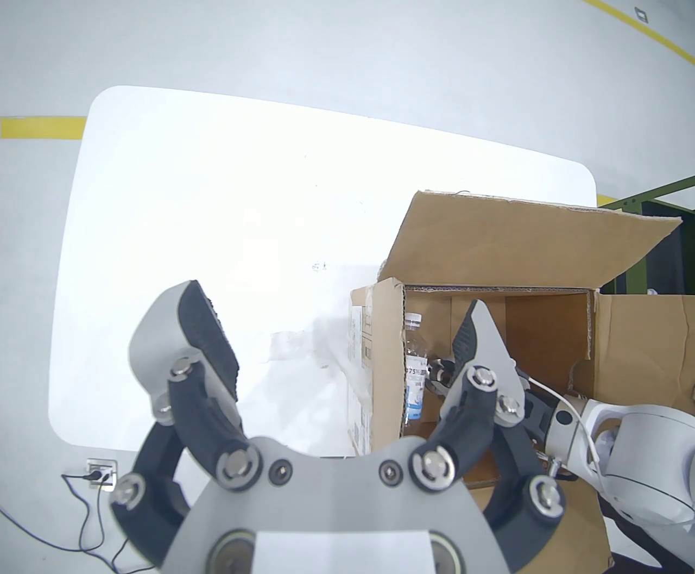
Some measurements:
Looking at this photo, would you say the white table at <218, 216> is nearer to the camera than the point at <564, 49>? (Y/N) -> Y.
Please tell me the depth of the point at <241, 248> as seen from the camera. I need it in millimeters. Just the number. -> 422
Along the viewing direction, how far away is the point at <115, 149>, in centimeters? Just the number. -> 39.5
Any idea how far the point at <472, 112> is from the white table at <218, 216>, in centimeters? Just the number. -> 131.7
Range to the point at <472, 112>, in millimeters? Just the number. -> 1166
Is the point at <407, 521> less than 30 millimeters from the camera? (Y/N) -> N.
